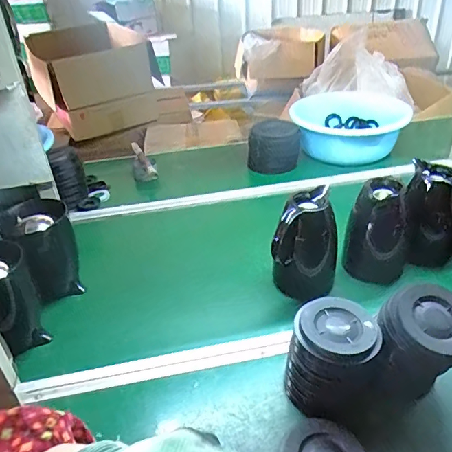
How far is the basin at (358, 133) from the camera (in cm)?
144.0
